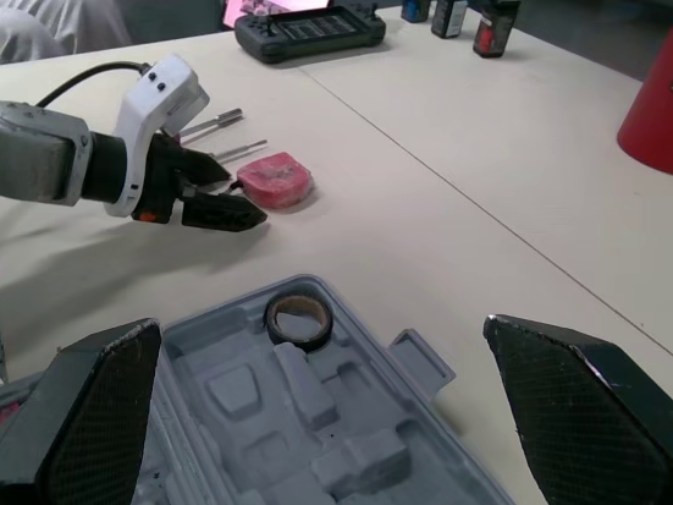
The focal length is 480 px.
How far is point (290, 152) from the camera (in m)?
0.483
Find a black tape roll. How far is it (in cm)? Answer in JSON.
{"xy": [299, 300], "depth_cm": 32.1}
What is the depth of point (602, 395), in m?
0.066
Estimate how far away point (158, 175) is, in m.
0.352
